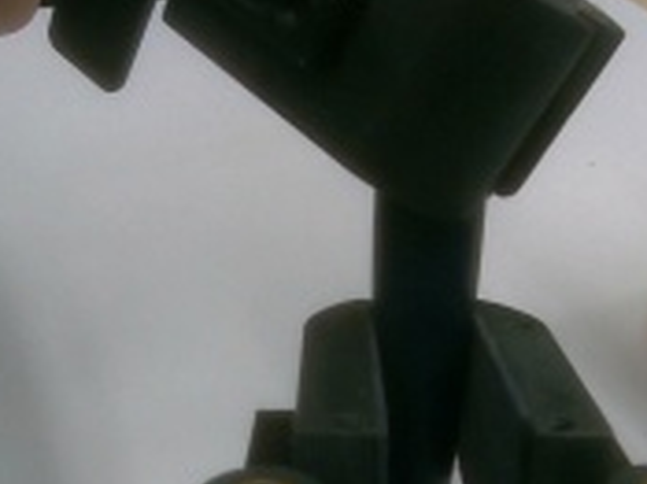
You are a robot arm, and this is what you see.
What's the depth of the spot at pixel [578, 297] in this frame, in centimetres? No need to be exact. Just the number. 29
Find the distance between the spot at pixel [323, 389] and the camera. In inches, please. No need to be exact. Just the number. 3
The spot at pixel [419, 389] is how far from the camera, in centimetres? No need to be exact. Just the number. 8
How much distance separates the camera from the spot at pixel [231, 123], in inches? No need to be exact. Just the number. 15
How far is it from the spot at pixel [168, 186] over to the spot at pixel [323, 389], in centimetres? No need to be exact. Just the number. 26
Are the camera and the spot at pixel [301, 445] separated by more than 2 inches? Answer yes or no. yes
